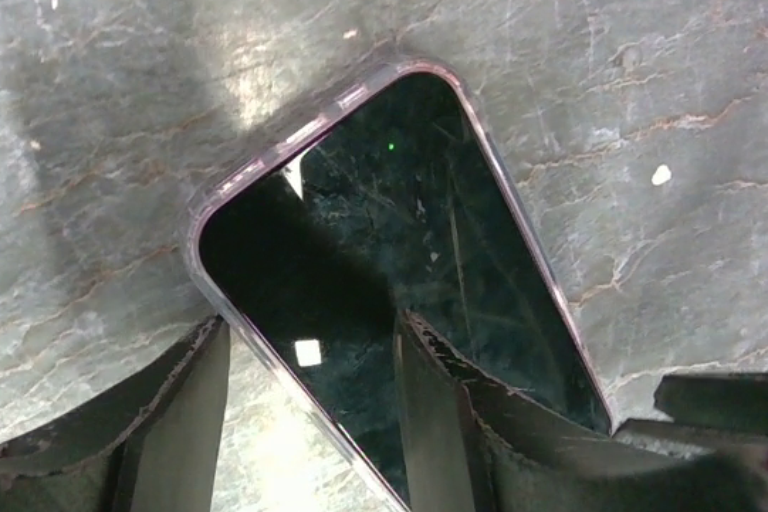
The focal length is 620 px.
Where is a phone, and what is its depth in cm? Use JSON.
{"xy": [364, 226], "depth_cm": 14.8}
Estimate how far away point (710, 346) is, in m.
0.229
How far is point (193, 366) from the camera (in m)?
0.107
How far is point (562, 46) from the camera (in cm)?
15.5
